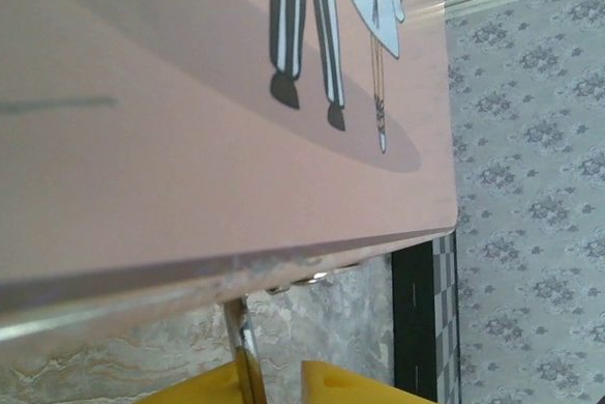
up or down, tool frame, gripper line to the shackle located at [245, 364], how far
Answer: up by 2.1 centimetres
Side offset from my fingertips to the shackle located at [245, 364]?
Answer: left by 0.7 centimetres
